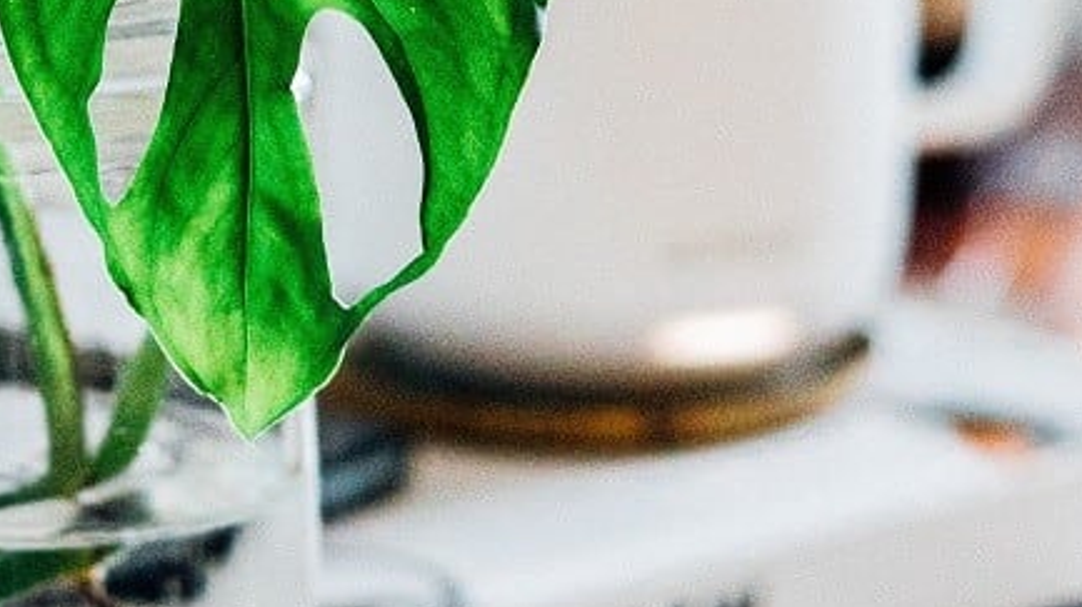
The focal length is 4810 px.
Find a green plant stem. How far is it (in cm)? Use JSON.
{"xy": [61, 453], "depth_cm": 47.6}
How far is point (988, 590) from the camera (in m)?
0.602
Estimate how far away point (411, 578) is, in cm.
57.0
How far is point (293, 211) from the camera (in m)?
0.430
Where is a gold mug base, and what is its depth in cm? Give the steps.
Location: (603, 408)
Edges: (333, 403), (863, 373)
Size in the image = √((863 - 333)² + (403 - 373)²) = 531 px
Actual size ≈ 7.0 cm
Depth = focal length × actual size / size in the image = 4810 × 7.0 / 531 = 63.4 cm
